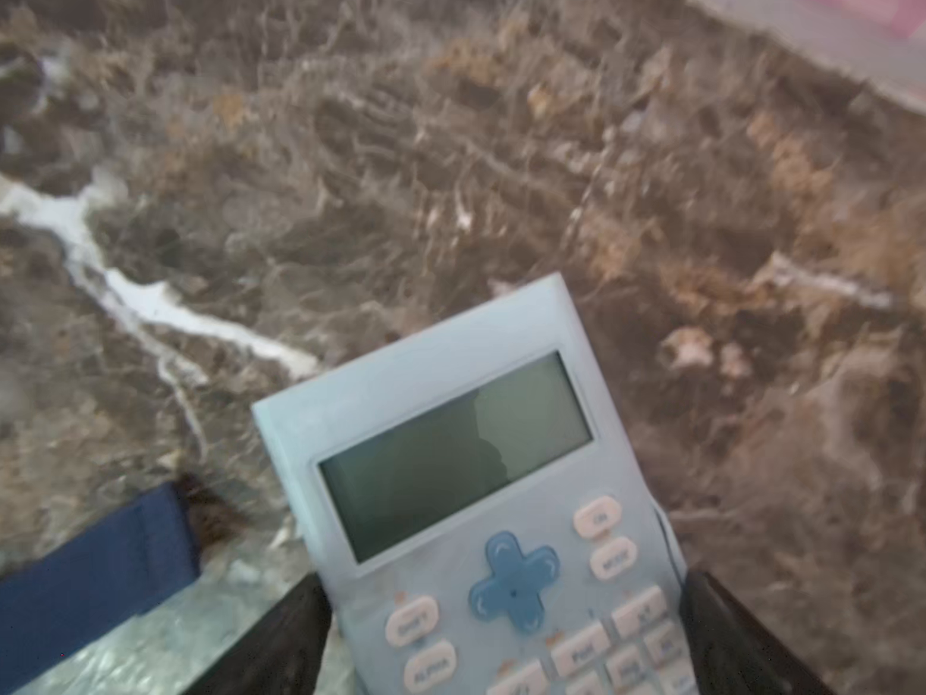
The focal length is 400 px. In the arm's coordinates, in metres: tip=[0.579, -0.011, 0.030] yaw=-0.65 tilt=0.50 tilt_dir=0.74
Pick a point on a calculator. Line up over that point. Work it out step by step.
Calculator: pixel (455, 450)
Going straight down, the gripper lands at: (505, 567)
Error right in the image ≈ -0.012 m
Error up in the image ≈ 0.026 m
Image right, in the arm's axes = (cos(yaw), sin(yaw)) = (cos(-0.65), sin(-0.65)) = (0.796, -0.605)
Image up, in the arm's axes = (-sin(yaw), cos(yaw)) = (0.605, 0.796)
Move = error right × image right + error up × image up = -0.012 × (0.796, -0.605) + 0.026 × (0.605, 0.796) = (0.006, 0.028) m
Target = tip + move = (0.579, -0.011) + (0.006, 0.028) = (0.585, 0.017) m
Distance to move = √(0.006² + 0.028²) = 0.029 m
Lined up before the move (within 0.02 m)? 0.029 ≥ 0.02, so no
